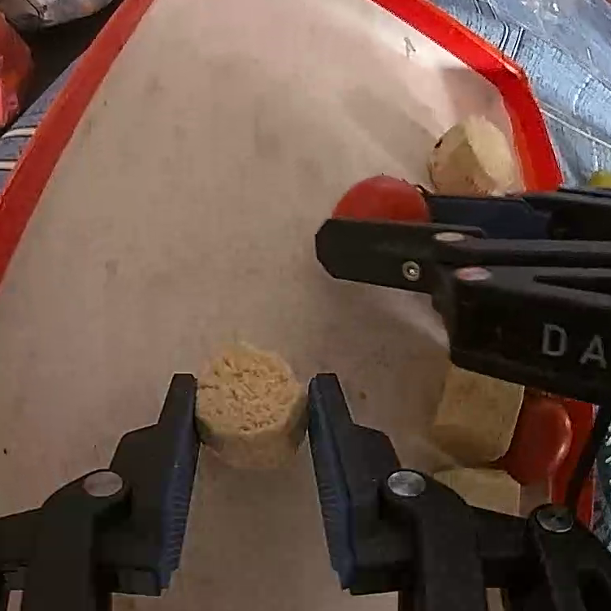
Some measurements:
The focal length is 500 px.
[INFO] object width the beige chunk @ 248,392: 24 mm
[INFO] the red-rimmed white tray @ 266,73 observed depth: 198 mm
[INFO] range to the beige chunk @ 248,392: 109 mm
